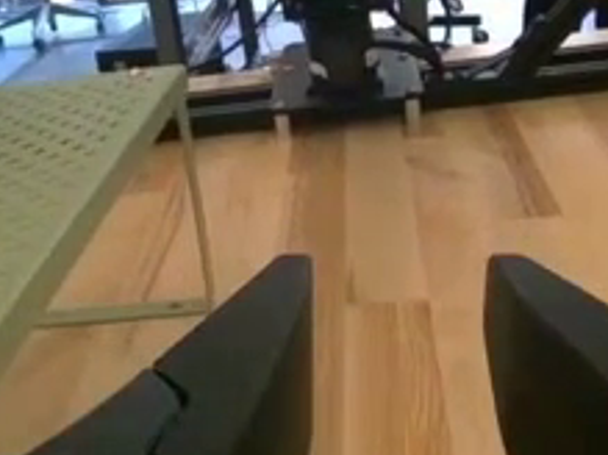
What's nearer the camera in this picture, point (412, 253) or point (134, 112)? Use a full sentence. Between point (412, 253) and point (134, 112), the one closer to the camera is point (134, 112).
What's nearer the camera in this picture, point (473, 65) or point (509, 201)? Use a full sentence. Between point (473, 65) and point (509, 201), the one closer to the camera is point (509, 201).
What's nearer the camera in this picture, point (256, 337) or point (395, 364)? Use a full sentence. Between point (256, 337) and point (395, 364), the one closer to the camera is point (256, 337).
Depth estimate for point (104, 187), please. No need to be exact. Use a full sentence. Along the camera's viewing axis, point (104, 187) is 311 mm out.
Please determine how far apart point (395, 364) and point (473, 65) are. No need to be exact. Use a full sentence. The distance from point (395, 364) to point (473, 65) is 407 mm.
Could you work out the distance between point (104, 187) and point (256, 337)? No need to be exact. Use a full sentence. A string stretched from point (104, 187) to point (256, 337) would measure 238 mm.
